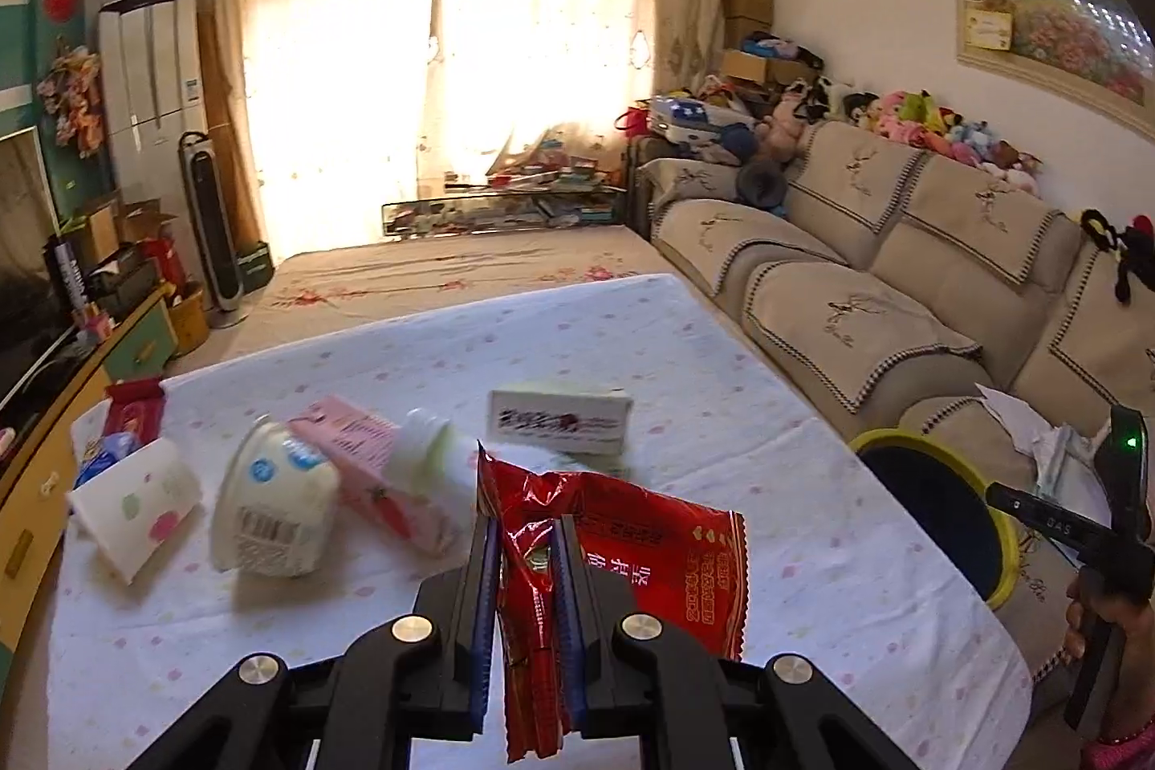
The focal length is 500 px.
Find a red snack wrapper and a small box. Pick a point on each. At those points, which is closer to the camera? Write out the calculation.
Red snack wrapper: pixel (680, 552), depth ≈ 13.3 cm
Small box: pixel (528, 413), depth ≈ 25.4 cm
Comparison: 13.3 < 25.4
Closer: red snack wrapper
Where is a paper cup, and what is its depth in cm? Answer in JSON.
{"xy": [131, 508], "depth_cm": 22.6}
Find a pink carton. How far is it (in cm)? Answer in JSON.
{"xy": [345, 432], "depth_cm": 28.2}
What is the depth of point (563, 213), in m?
2.37
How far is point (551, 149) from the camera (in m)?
2.46
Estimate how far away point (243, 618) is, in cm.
22.9
